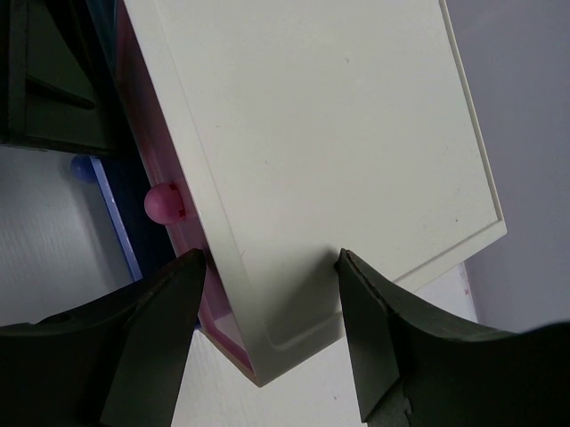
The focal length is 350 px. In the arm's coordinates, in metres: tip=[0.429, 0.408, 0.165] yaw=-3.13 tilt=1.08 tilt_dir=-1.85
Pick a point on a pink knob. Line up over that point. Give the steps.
Pink knob: at (163, 203)
Spot straight below the gripper: (270, 257)
Error right in the picture ≈ -0.043 m
Error up in the picture ≈ 0.021 m
Picture right, in the arm's axes = (cos(yaw), sin(yaw)) = (cos(-3.13), sin(-3.13)) = (-1.000, -0.012)
Picture up, in the arm's axes = (-sin(yaw), cos(yaw)) = (0.012, -1.000)
Move = error right × picture right + error up × picture up = -0.043 × (-1.000, -0.012) + 0.021 × (0.012, -1.000) = (0.043, -0.020) m
Goal = tip + move = (0.429, 0.408) + (0.043, -0.020) = (0.472, 0.388) m
Length of the move = √(0.043² + (-0.020)²) = 0.047 m
Lined up already (within 0.02 m)? 0.047 ≥ 0.02, so no
